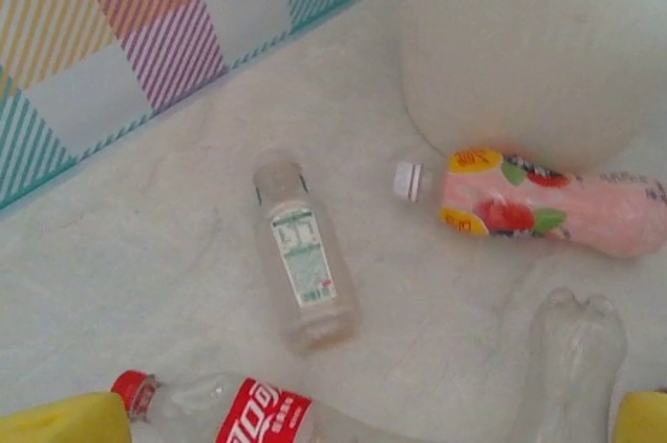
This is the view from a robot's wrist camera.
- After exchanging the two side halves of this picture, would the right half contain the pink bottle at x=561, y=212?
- No.
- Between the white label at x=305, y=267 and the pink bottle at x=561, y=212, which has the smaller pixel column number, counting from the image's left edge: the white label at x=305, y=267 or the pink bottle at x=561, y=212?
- The white label.
